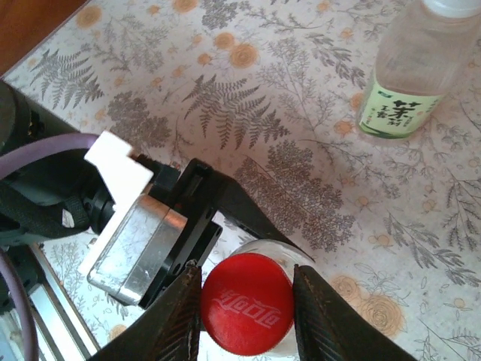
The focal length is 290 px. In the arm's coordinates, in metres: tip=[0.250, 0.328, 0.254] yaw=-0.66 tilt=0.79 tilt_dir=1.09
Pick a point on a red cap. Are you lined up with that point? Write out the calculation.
Red cap: pixel (247, 303)
Spot straight below the gripper: (247, 281)
Error right in the image: about 0.001 m
Error up in the image: about -0.006 m
Image right, in the arm's axes = (cos(yaw), sin(yaw)) = (cos(-0.66), sin(-0.66)) = (0.790, -0.613)
Image up, in the arm's axes = (-sin(yaw), cos(yaw)) = (0.613, 0.790)
Move = error right * image right + error up * image up = 0.001 * (0.790, -0.613) + (-0.006) * (0.613, 0.790) = (-0.003, -0.005) m
New position = tip + move = (0.250, 0.328) + (-0.003, -0.005) = (0.247, 0.323) m
Distance to move = sqrt((-0.003)^2 + (-0.005)^2) = 0.006 m
Lined up (within 0.02 m)? 0.006 < 0.02, so yes
